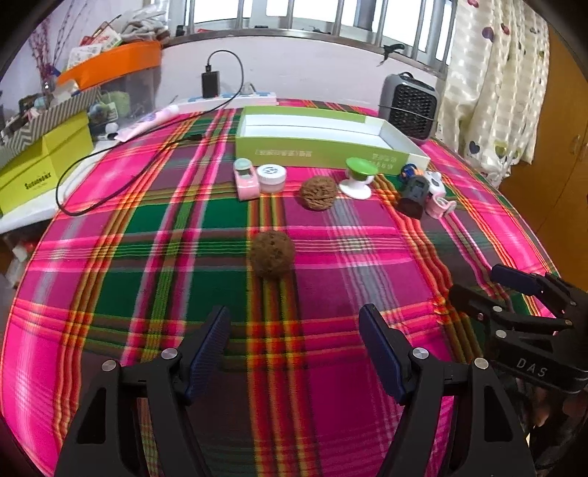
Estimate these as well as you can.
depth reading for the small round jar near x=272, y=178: 7.3 inches
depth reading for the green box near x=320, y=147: 8.6 inches
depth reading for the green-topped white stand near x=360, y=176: 7.6 inches
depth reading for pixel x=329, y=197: 7.0 inches
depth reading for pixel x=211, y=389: 3.6 inches
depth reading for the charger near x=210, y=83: 14.9 inches
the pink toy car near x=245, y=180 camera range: 6.9 inches
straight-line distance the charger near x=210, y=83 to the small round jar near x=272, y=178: 15.8 inches
